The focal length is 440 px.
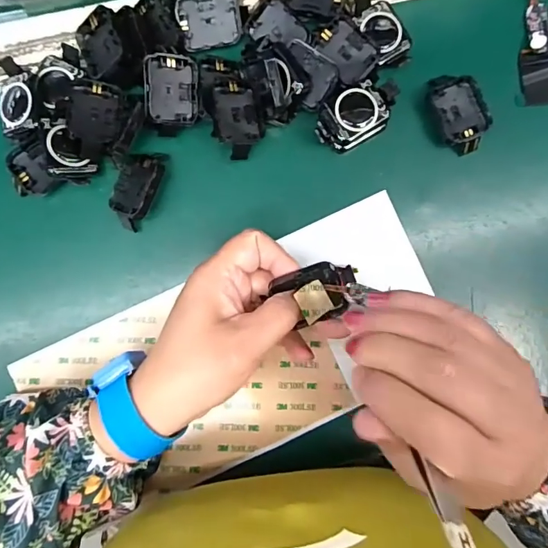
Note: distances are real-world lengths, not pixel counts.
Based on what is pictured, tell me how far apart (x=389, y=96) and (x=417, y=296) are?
0.151 m

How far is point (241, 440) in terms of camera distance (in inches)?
11.66

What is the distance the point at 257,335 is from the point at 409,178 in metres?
0.162

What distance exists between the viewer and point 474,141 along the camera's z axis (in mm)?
298

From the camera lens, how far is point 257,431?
0.975 ft

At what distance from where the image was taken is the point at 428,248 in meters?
0.304

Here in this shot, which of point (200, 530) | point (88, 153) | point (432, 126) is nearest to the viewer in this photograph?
point (200, 530)

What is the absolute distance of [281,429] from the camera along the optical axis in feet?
0.978

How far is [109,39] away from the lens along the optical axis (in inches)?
11.07

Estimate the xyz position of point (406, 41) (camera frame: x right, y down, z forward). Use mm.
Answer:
(89, -158, 294)

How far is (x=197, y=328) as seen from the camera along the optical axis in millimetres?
223

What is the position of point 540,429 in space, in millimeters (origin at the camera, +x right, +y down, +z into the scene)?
(110, 64, 188)

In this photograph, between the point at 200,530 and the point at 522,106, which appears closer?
the point at 200,530

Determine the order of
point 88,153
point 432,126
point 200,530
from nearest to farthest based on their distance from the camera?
point 200,530
point 88,153
point 432,126

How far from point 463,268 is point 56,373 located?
285 mm

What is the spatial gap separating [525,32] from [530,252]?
15.4 centimetres

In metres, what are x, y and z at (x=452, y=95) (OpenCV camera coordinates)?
(0.121, -0.122, 0.298)

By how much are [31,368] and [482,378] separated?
27.0 centimetres

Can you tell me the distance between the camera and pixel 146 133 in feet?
0.931

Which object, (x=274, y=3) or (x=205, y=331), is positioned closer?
(x=205, y=331)

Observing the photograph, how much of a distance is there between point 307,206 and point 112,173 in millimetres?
135

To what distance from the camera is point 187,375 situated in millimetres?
218

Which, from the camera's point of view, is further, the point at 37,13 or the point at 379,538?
the point at 37,13
